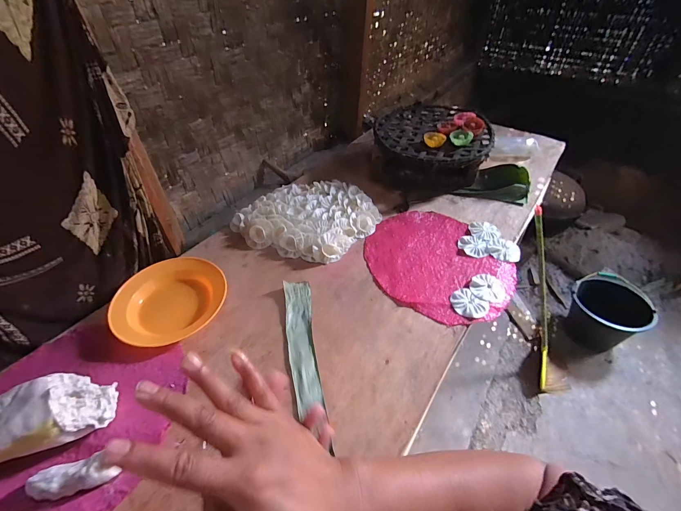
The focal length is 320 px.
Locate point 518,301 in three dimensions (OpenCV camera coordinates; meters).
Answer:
(1.023, 0.264, 1.851)

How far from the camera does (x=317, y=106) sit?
1235 mm

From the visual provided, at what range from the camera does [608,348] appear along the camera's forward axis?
1.694 meters

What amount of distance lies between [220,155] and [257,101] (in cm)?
20.6

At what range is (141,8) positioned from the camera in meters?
0.665

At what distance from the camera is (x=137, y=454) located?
0.188 meters

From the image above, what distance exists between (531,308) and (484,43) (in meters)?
1.751

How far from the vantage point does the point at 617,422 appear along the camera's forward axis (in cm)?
136.3

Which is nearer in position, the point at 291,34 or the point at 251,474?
the point at 251,474

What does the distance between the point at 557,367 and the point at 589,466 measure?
1.368 feet

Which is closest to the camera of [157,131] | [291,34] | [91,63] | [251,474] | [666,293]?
[251,474]

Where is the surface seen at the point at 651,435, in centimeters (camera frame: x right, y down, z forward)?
(129.0, 74.5, 133.6)

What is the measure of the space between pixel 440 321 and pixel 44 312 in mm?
777

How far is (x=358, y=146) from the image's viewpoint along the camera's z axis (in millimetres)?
1185

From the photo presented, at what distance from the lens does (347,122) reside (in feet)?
4.292

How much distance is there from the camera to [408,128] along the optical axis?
103.0 cm

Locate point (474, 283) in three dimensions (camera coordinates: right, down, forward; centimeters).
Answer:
(30.0, 6.2, 72.1)

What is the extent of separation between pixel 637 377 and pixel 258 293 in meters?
1.874

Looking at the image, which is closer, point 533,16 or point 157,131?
point 157,131

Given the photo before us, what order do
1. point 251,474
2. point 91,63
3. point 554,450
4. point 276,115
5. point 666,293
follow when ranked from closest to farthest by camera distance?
point 251,474 → point 91,63 → point 276,115 → point 554,450 → point 666,293

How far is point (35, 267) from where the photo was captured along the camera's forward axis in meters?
0.582

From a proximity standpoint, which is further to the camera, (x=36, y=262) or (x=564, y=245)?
(x=564, y=245)

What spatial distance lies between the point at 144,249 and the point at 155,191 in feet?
0.476
